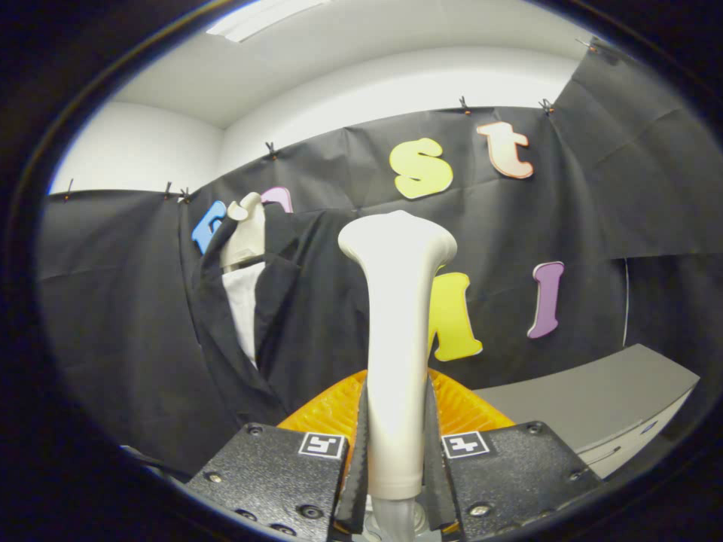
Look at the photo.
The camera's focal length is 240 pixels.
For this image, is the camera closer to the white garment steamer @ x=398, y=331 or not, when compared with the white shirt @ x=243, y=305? Yes.
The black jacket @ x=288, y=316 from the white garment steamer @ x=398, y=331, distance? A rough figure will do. That's roughly 10 inches.
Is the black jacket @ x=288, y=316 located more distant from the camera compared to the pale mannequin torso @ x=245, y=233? No.
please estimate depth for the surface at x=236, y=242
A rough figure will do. 16 inches or so.
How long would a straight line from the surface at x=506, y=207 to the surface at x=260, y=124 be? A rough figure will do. About 70 inches.
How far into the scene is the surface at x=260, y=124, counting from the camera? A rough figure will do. The camera is 54 inches from the surface at x=260, y=124.
